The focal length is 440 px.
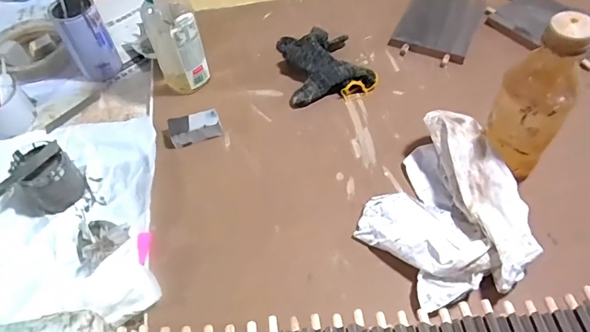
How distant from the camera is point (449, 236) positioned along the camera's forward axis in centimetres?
47.9

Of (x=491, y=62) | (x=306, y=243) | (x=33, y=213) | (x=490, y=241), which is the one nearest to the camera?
(x=490, y=241)

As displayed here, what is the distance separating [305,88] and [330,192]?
0.565 ft

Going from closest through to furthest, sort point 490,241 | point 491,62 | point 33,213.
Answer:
point 490,241
point 33,213
point 491,62

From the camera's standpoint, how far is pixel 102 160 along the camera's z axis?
0.616 meters

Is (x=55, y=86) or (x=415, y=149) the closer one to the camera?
(x=415, y=149)

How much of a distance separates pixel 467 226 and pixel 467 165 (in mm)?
71

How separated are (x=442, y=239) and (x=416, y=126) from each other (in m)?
0.195

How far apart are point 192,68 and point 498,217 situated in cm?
44.1

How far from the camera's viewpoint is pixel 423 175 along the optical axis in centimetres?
54.9

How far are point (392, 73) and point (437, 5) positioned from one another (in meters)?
0.182

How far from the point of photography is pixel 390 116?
0.625 metres

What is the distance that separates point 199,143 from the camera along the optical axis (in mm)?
600

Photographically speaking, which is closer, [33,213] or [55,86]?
[33,213]

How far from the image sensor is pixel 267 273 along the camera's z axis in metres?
0.495

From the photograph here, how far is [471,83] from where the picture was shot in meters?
0.660

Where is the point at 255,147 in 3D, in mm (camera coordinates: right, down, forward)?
(-54, -25, 594)

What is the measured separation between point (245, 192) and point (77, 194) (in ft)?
0.732

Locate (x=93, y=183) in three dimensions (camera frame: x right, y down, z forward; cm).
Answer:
(-27.1, 2.3, 59.2)

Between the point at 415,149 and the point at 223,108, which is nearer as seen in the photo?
the point at 415,149

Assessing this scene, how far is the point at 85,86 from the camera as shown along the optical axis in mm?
720

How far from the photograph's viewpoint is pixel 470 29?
713mm

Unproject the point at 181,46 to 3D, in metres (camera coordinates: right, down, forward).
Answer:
(-0.153, -0.161, 0.592)
